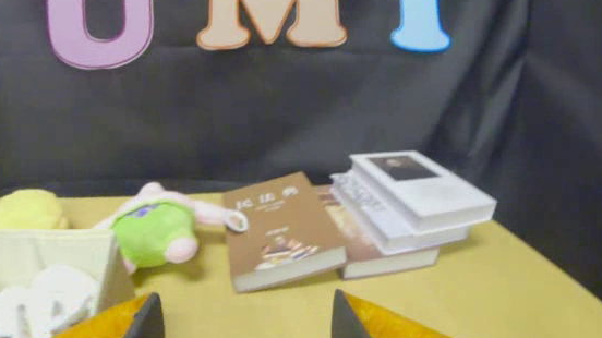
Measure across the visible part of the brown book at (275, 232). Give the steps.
True size ≈ 16.4 cm
Endpoints: (228, 246), (332, 217)
Size in the image = sqrt((332 - 228)^2 + (246 - 217)^2) = 108 px
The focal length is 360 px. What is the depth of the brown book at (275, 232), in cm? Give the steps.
Depth = focal length * true size / size in the image = 360 * 16.4 / 108 = 54.7 cm
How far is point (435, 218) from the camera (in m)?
0.474
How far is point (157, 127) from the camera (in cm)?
84.5
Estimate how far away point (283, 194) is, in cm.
64.9
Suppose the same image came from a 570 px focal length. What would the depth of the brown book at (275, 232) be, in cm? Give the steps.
Depth = focal length * true size / size in the image = 570 * 16.4 / 108 = 86.6 cm
